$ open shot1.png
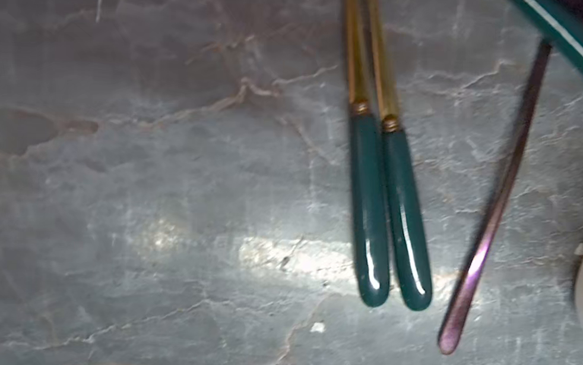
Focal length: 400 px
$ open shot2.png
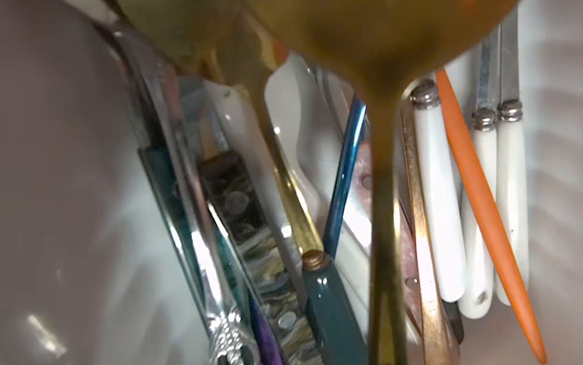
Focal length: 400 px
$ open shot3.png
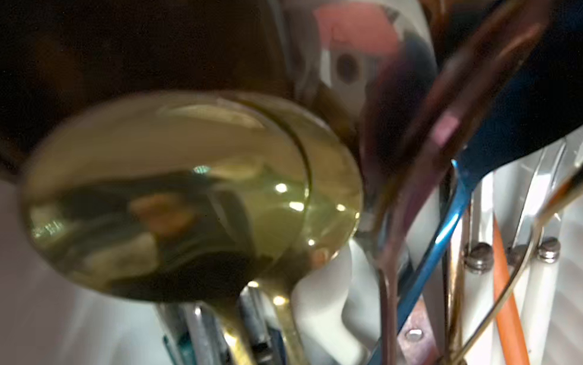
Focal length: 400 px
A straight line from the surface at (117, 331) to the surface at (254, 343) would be 3.1 centimetres long.
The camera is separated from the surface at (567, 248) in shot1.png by 18.3 centimetres.
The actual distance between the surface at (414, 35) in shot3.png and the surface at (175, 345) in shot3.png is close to 9.6 centimetres.
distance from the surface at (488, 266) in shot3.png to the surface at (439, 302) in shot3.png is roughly 2.2 centimetres
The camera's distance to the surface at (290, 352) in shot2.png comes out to 15.3 centimetres.
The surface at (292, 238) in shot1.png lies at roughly 18.3 centimetres from the camera.
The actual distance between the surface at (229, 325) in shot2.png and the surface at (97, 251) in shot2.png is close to 4.9 centimetres.
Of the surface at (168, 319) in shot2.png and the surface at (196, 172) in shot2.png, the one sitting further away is the surface at (168, 319) in shot2.png.
